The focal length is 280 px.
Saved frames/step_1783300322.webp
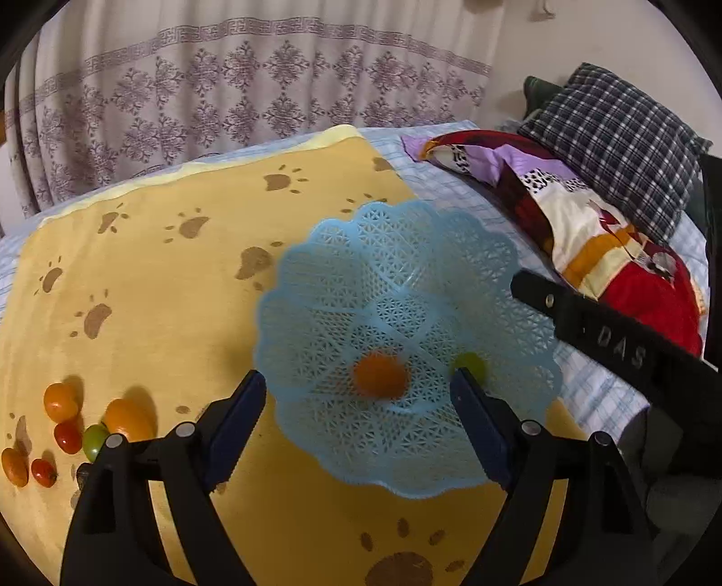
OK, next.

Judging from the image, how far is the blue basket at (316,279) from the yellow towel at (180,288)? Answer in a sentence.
A straight line from the blue basket at (316,279) to the yellow towel at (180,288) would be 14.1 cm long.
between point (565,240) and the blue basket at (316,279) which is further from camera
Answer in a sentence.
Out of point (565,240) and the blue basket at (316,279), the one further from the camera is point (565,240).
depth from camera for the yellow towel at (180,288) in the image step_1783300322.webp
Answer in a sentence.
The distance from the camera to the yellow towel at (180,288) in the image step_1783300322.webp is 23.1 cm.
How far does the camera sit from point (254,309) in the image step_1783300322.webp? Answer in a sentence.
The distance between the lens and point (254,309) in the image step_1783300322.webp is 22.6 cm.
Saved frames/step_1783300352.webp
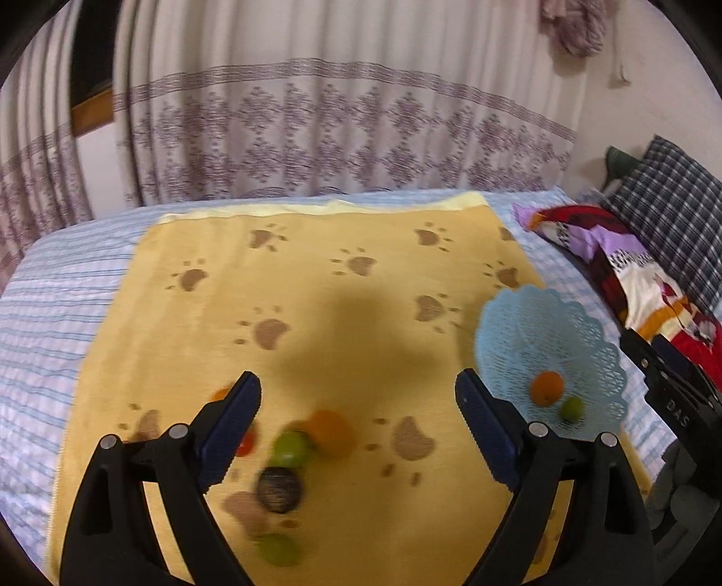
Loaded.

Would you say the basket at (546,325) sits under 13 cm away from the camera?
No
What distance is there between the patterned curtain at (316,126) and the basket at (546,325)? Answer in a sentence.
The distance separating the patterned curtain at (316,126) and the basket at (546,325) is roughly 69.9 cm.
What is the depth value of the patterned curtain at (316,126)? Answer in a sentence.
The patterned curtain at (316,126) has a depth from the camera of 64.0 cm.
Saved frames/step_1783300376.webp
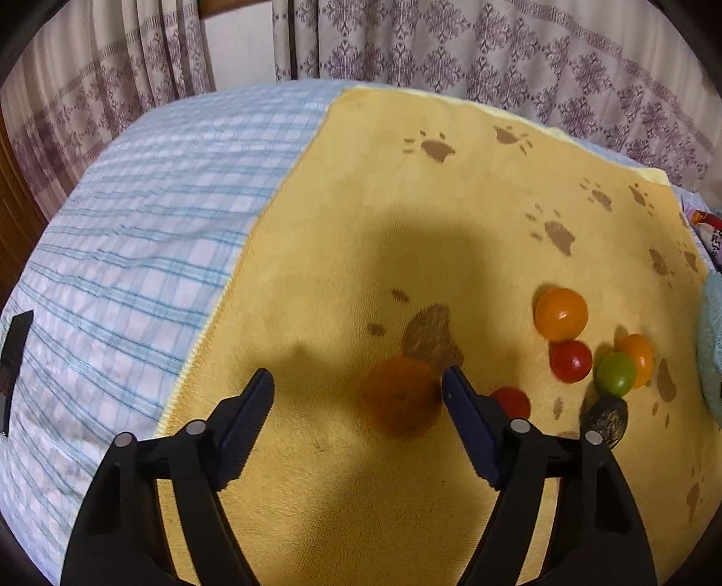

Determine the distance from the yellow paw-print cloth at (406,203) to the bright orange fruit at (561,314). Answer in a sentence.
The distance from the yellow paw-print cloth at (406,203) to the bright orange fruit at (561,314) is 14.0 cm.
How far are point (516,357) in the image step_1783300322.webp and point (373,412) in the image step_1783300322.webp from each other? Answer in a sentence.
Measured in 3D, the distance from point (516,357) in the image step_1783300322.webp to point (373,412) in the image step_1783300322.webp is 12.1 cm.
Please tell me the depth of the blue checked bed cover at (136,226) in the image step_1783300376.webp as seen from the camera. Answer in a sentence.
Looking through the camera, the blue checked bed cover at (136,226) in the image step_1783300376.webp is about 20.6 cm away.
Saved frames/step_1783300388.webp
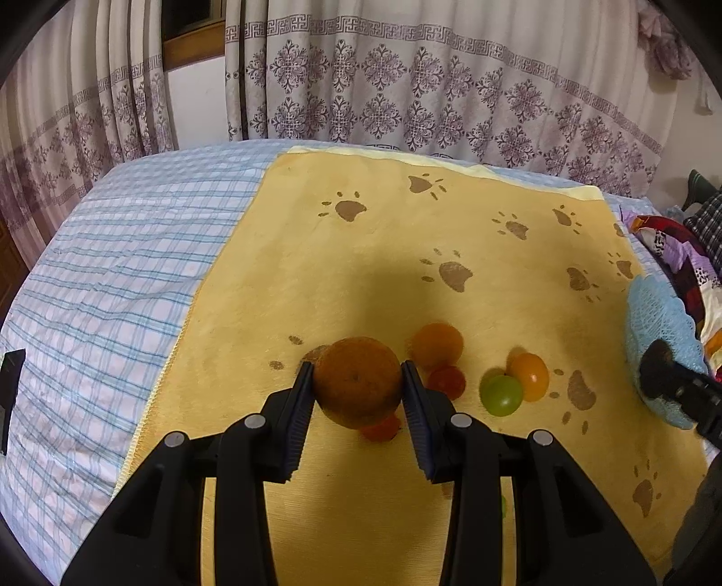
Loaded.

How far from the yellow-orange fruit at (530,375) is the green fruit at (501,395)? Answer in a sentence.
The segment joining the green fruit at (501,395) and the yellow-orange fruit at (530,375) has a length of 3.5 cm.
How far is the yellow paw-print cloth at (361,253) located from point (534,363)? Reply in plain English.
Straight-line distance, the yellow paw-print cloth at (361,253) to point (534,363): 19.9 cm.
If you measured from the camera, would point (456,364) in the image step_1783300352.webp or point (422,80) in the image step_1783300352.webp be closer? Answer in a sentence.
For point (456,364) in the image step_1783300352.webp versus point (422,80) in the image step_1783300352.webp, closer to the camera is point (456,364) in the image step_1783300352.webp.
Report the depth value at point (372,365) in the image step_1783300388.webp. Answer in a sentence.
From the lens, point (372,365) in the image step_1783300388.webp is about 10.3 cm away.
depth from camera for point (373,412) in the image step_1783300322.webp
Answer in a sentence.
From the lens, point (373,412) in the image step_1783300322.webp is about 17.7 cm away.
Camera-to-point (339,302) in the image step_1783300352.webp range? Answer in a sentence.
Relative to the camera, point (339,302) in the image step_1783300352.webp sits at a depth of 33.3 cm.
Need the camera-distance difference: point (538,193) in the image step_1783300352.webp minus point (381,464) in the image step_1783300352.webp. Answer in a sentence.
From the viewpoint, point (538,193) in the image step_1783300352.webp is farther than point (381,464) in the image step_1783300352.webp by approximately 43.1 cm.
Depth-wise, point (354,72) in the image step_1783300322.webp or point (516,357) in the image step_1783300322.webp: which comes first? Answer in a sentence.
Of point (354,72) in the image step_1783300322.webp and point (516,357) in the image step_1783300322.webp, the shallower in depth is point (516,357) in the image step_1783300322.webp.
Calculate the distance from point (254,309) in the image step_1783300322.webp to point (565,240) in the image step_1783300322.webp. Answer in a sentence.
Point (254,309) in the image step_1783300322.webp and point (565,240) in the image step_1783300322.webp sit about 38.0 cm from each other.
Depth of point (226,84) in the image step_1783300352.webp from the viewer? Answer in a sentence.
The depth of point (226,84) in the image step_1783300352.webp is 47.2 cm.
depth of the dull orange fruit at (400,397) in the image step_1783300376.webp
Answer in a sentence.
The depth of the dull orange fruit at (400,397) in the image step_1783300376.webp is 11.2 cm.
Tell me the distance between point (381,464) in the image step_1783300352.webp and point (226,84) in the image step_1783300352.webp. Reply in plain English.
Straight-line distance, point (381,464) in the image step_1783300352.webp to point (226,84) in the image step_1783300352.webp: 79.6 cm.
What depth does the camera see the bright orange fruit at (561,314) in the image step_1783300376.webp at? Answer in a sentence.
The bright orange fruit at (561,314) in the image step_1783300376.webp lies at roughly 13.7 cm from the camera.
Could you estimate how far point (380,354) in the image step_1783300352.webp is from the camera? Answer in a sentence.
The camera sees point (380,354) in the image step_1783300352.webp at a depth of 28.6 cm.
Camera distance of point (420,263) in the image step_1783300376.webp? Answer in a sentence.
In camera coordinates, point (420,263) in the image step_1783300376.webp has a depth of 17.6 cm.
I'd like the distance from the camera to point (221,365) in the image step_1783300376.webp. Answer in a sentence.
Point (221,365) in the image step_1783300376.webp has a depth from the camera of 14.0 cm.
